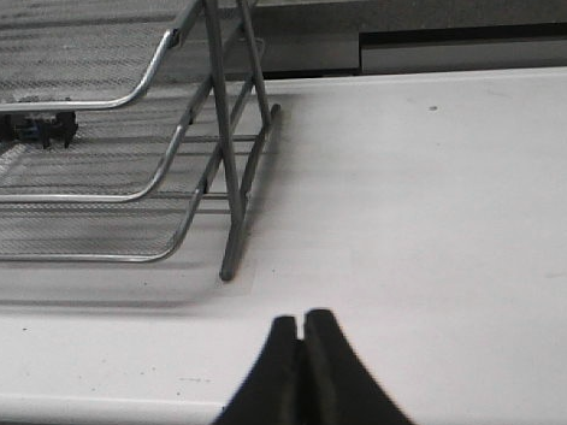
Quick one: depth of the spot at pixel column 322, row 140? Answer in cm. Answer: 61.6
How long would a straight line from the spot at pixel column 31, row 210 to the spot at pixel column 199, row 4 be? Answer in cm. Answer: 26.9
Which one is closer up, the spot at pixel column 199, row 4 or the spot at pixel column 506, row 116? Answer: spot at pixel column 199, row 4
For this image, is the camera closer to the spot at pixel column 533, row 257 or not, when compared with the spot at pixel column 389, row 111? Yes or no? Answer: yes
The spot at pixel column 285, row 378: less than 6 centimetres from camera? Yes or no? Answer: no
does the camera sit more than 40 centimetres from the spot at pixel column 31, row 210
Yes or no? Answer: yes
